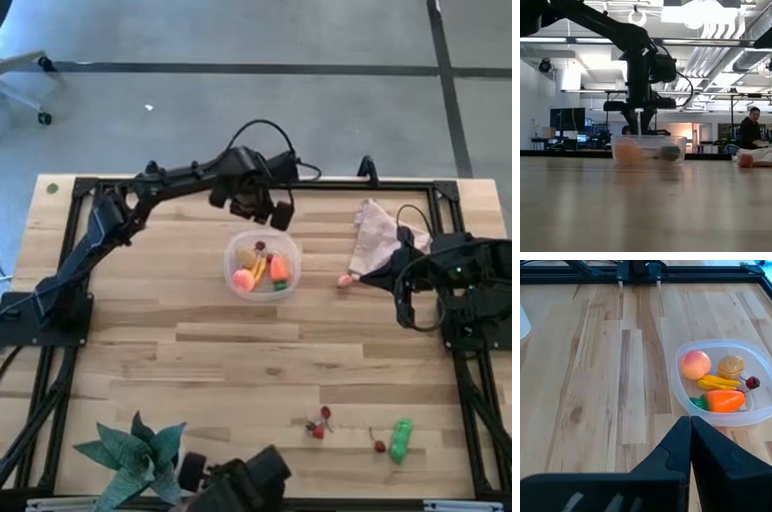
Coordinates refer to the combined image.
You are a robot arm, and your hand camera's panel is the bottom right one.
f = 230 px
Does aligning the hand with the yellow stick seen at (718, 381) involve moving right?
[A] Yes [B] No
[A] Yes
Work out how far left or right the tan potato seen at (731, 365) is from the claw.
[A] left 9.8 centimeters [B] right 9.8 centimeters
[B] right 9.8 centimeters
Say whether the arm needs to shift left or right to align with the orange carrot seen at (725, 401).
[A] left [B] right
[B] right
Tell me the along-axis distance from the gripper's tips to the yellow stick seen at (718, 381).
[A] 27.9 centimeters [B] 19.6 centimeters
[A] 27.9 centimeters
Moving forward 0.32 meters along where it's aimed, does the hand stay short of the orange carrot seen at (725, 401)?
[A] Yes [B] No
[B] No
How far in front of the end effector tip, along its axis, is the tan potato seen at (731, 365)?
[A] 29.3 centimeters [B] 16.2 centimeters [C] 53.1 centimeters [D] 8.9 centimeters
[A] 29.3 centimeters
